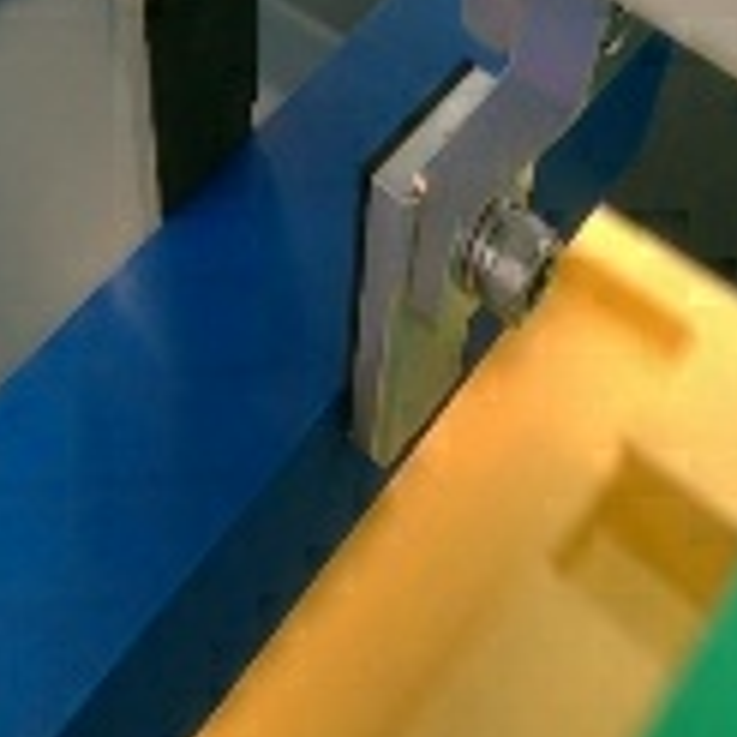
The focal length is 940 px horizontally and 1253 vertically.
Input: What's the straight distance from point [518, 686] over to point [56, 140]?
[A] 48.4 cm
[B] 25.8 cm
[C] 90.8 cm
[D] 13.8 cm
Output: [B]
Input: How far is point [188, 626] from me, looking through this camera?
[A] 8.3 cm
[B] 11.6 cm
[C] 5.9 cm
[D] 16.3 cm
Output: [B]
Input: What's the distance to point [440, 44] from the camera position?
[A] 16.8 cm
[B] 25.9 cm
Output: [A]
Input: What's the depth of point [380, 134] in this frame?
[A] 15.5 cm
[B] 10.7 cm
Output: [A]
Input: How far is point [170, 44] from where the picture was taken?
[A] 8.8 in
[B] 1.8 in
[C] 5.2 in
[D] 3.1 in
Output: [C]
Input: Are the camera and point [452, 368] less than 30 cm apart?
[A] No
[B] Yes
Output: [B]
